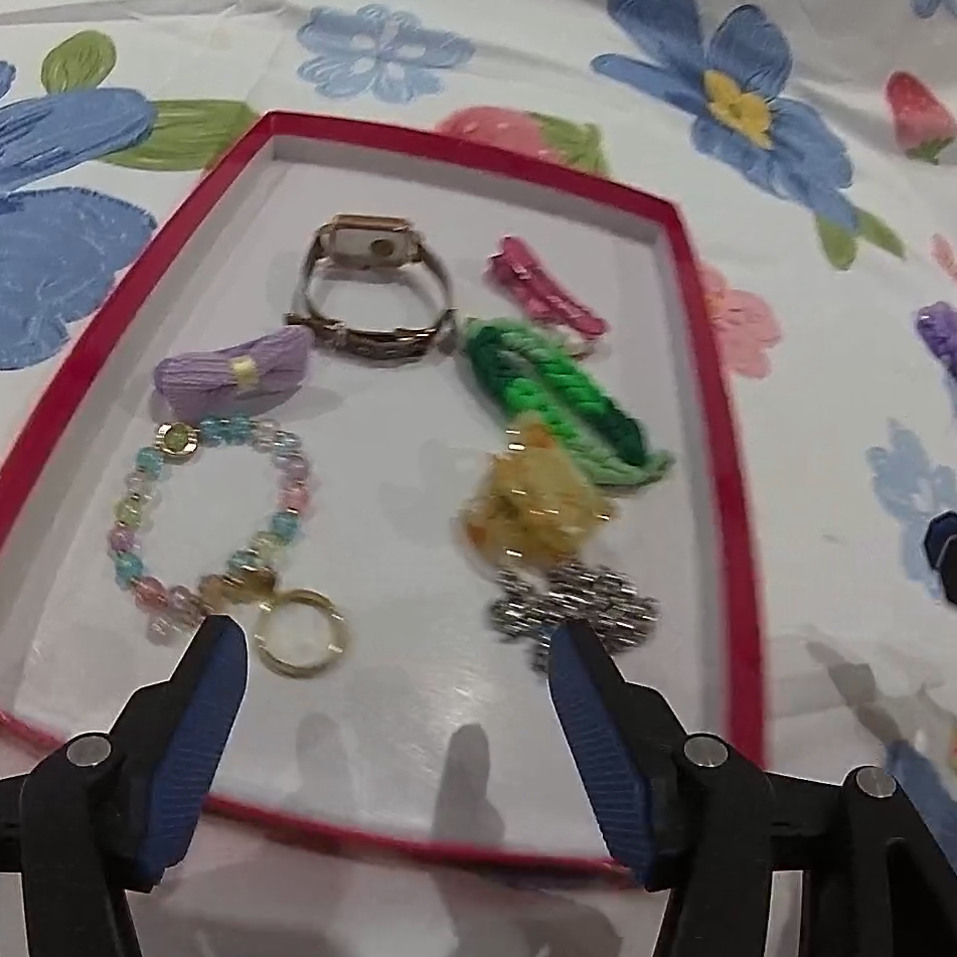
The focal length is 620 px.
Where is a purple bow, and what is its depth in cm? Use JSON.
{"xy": [199, 384], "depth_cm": 18.1}
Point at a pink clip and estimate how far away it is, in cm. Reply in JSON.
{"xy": [517, 271], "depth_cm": 24.1}
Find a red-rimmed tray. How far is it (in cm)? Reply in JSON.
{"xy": [428, 748], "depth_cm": 14.8}
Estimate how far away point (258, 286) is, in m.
0.226
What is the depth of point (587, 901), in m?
0.118
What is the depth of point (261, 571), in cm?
16.6
